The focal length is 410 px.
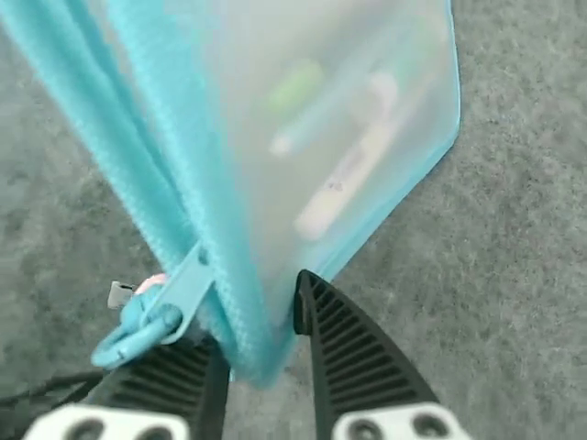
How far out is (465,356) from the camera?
0.738 feet

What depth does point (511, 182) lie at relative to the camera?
240mm

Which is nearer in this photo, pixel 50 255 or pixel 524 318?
pixel 50 255

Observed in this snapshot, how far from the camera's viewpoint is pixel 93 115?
2.95 inches

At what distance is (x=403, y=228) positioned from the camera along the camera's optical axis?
0.751 ft

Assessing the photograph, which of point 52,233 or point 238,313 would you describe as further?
point 52,233

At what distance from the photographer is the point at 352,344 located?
97 mm

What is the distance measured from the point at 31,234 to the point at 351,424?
0.643 feet

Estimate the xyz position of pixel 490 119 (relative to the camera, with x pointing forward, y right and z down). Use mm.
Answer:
(243, 110, -59)

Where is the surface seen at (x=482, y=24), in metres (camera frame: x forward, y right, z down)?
(0.250, 0.108, -0.118)

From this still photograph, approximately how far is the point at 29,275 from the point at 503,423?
256mm

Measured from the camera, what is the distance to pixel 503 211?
237mm

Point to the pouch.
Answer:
(348, 110)

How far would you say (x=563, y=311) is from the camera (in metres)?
0.235

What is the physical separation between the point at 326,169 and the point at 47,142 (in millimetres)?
151

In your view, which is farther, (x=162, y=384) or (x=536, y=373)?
(x=536, y=373)

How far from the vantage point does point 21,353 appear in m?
0.199

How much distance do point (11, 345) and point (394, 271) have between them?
195 millimetres
